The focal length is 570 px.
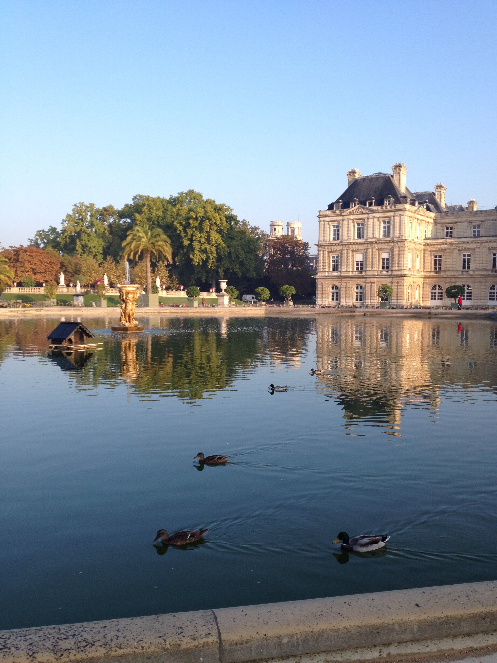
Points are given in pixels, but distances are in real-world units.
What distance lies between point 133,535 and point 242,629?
128 inches

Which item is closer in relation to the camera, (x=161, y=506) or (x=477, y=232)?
(x=161, y=506)

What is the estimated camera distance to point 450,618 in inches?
164

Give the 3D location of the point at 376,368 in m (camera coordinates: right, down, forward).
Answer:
(4.46, 1.30, 19.78)

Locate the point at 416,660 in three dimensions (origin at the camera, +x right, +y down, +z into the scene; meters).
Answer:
(1.17, 2.30, 3.98)

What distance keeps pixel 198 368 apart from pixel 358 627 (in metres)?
16.0

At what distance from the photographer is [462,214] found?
242 ft

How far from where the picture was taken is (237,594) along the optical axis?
5.63 meters

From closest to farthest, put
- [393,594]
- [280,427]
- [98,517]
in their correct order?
1. [393,594]
2. [98,517]
3. [280,427]

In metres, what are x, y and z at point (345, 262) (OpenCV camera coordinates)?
(12.87, -9.13, 75.81)

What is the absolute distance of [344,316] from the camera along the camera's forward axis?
59.2 m

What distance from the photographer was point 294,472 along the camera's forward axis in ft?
29.6

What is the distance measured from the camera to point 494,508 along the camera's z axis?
7609 millimetres

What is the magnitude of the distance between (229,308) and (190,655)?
203ft

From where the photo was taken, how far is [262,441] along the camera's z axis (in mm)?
10742

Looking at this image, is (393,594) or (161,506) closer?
(393,594)

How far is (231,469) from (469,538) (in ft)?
12.4

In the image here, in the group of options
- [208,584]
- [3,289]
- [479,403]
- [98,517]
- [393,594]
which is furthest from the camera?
[3,289]

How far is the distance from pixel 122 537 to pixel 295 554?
212cm

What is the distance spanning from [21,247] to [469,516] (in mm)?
75628

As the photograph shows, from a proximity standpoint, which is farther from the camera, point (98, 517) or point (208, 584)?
point (98, 517)

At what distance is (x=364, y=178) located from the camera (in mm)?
75875

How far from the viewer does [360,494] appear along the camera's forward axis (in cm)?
811
